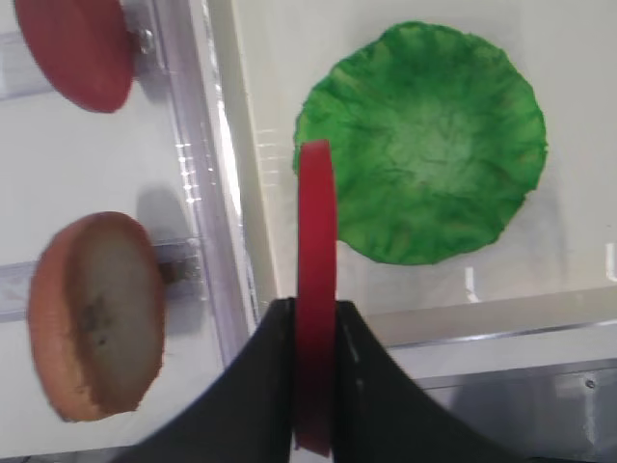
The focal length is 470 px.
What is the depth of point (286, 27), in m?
0.25
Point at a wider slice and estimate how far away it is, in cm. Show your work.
Pixel: (97, 291)
Opposite edges: (95, 214), (95, 419)
Size in pixels = 419 - 214 = 205 px
Actual size ≈ 8.5 cm
Distance = focal length * actual size / size in pixels = 470 * 8.5 / 205 = 19.5 cm
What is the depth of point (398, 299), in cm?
27.4
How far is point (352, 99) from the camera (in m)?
0.23
